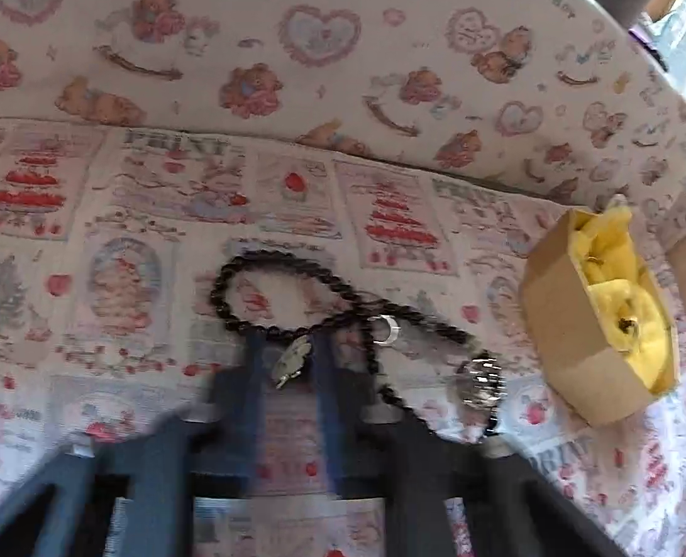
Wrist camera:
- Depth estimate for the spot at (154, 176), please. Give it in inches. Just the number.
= 5.9
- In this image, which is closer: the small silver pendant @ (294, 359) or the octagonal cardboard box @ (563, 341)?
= small silver pendant
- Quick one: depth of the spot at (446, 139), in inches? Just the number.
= 8.3
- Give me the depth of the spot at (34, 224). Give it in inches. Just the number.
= 4.5
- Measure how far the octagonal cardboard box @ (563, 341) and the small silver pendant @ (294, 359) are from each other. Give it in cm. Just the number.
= 12.6
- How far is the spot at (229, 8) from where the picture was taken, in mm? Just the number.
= 122
